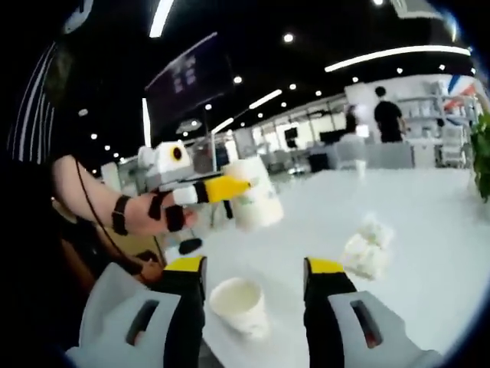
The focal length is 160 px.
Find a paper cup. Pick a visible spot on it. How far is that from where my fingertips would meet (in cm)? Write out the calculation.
Where the fingertips would meet: pixel (267, 252), depth ≈ 12.8 cm
Paper cup: pixel (257, 208), depth ≈ 19.0 cm
Forward = object depth - fingertip depth = 19.0 - 12.8 = 6.2 cm
Right of the fingertips ≈ -0.7 cm
Down from the fingertips ≈ -2.9 cm
Total distance = sqrt(forward^2 + right^2 + down^2) = sqrt(6.2^2 + (-0.7)^2 + (-2.9)^2) = 6.9 cm
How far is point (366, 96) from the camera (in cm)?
336.3
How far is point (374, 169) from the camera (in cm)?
87.2
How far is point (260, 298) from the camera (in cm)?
16.7
